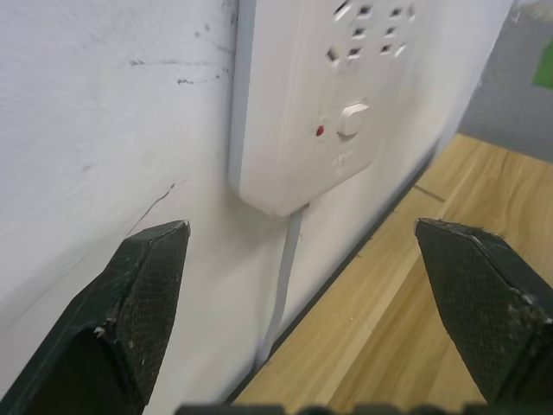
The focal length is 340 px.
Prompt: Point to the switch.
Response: column 351, row 120

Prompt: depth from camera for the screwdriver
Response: Not in the image

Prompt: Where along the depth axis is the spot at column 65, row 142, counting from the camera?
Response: ~0.086m

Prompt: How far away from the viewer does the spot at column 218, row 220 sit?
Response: ~0.149m

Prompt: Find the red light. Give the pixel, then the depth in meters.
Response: column 320, row 131, 0.139m

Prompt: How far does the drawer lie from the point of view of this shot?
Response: Drawer not visible

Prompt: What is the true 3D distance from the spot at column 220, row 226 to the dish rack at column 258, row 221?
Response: Can't see any dish rack

